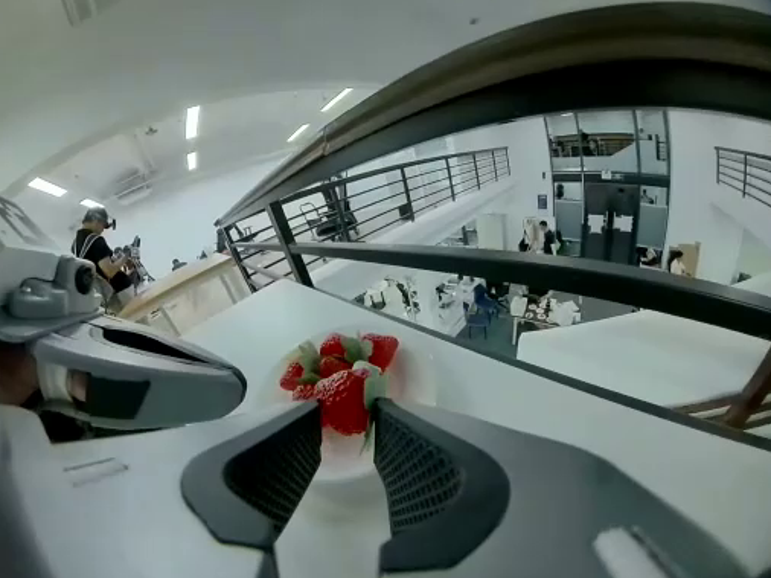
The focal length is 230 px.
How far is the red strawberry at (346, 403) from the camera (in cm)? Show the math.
True size ~ 1.9 cm
Endpoints: (320, 403), (363, 403)
Size in the image = 363 - 320 = 43 px
Depth = focal length * true size / size in the image = 230 * 1.9 / 43 = 10.2 cm
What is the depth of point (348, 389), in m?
0.100
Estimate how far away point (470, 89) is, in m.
0.155
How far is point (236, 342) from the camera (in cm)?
32.4
